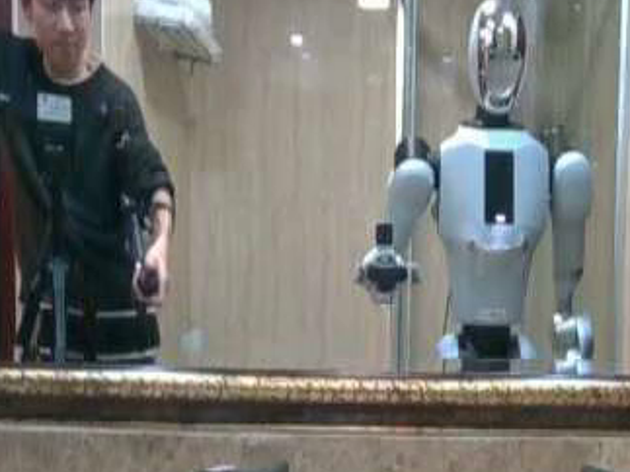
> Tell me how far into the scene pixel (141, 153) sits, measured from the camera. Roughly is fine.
170 centimetres, roughly.
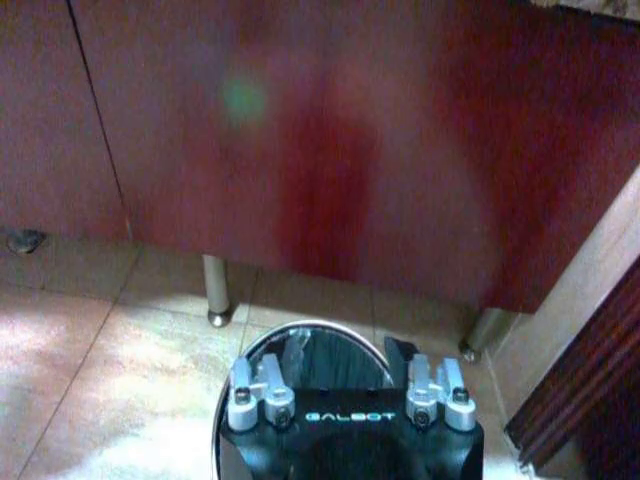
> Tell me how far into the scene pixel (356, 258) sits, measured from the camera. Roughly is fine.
58 centimetres, roughly.
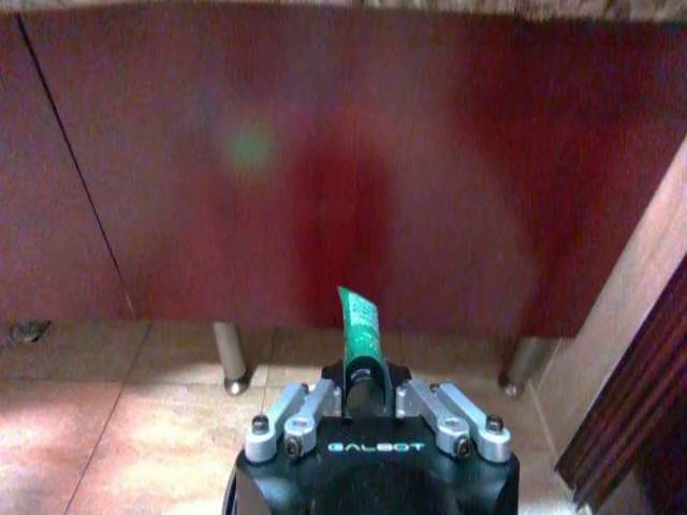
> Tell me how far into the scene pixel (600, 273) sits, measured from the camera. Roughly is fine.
55 centimetres, roughly.
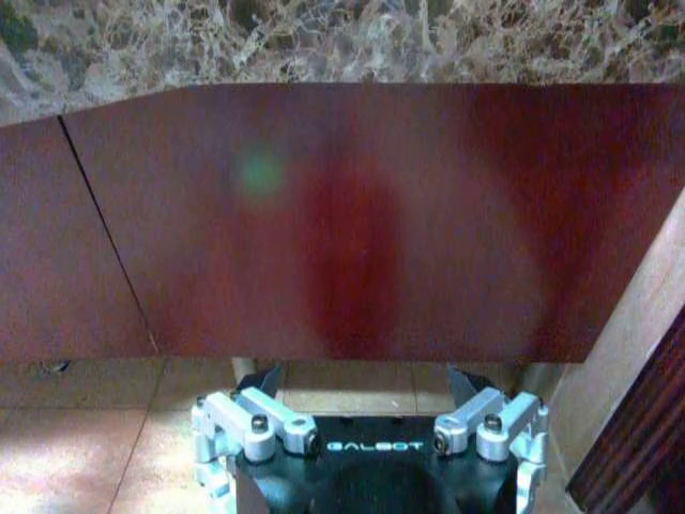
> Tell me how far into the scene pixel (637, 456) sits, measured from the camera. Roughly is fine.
54 centimetres, roughly.
